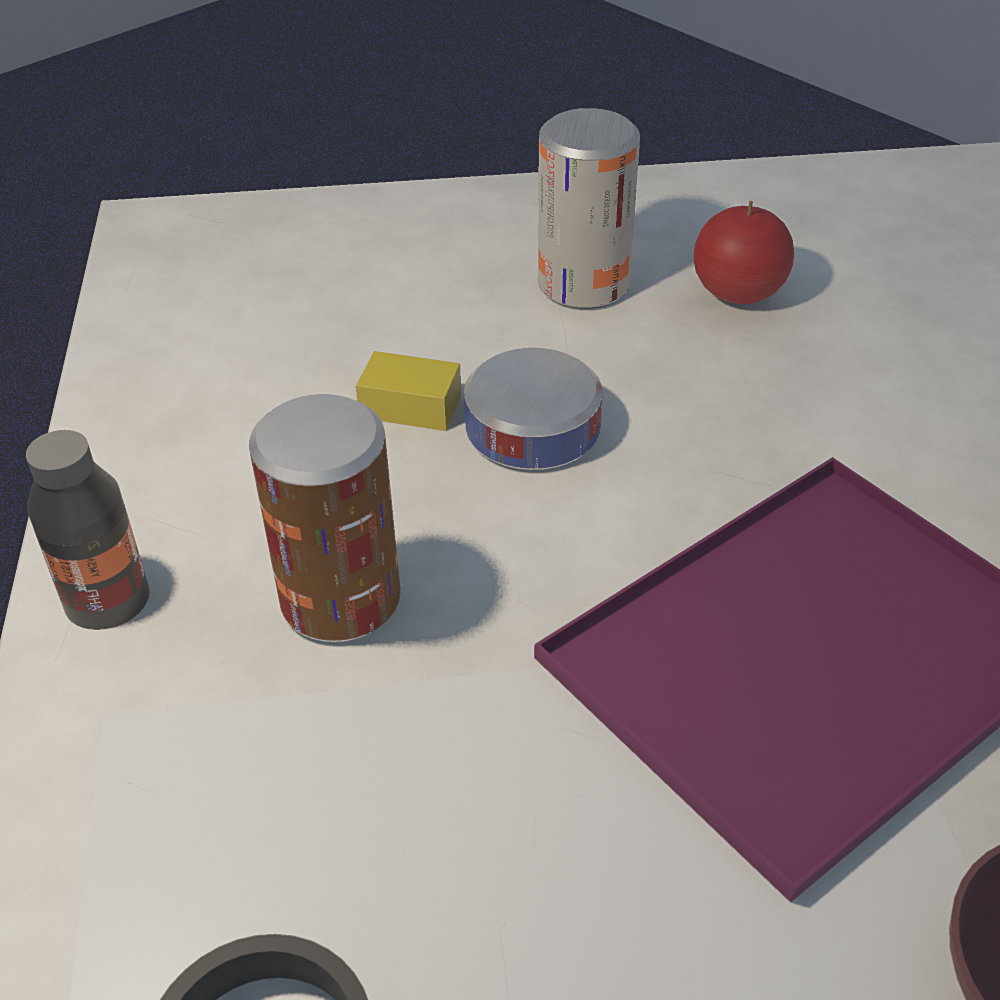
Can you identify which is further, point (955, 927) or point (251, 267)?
point (251, 267)

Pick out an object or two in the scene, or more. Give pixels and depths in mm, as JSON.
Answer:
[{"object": "tray", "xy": [797, 669], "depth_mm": 660}, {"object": "bottle", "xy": [84, 533], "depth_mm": 642}]

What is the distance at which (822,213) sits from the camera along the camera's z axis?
3.239ft

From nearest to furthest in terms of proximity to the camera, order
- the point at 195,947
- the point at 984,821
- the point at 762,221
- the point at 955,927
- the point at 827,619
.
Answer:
1. the point at 955,927
2. the point at 195,947
3. the point at 984,821
4. the point at 827,619
5. the point at 762,221

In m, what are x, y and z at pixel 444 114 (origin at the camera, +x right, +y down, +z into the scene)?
(-0.133, -0.922, 3.059)

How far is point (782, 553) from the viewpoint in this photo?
72.1cm

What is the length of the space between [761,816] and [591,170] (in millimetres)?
427

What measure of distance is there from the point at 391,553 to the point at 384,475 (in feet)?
0.177

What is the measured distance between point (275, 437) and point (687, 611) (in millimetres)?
240

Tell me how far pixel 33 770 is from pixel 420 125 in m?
2.602

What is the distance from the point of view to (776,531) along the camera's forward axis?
2.406ft

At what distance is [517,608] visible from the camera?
69.8cm

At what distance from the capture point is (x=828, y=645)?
26.45 inches

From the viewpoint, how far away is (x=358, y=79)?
319.9 cm

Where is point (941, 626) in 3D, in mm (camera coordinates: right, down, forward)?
(235, 67, 680)

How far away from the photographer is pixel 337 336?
2.887ft

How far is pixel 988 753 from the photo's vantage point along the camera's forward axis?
0.625 m
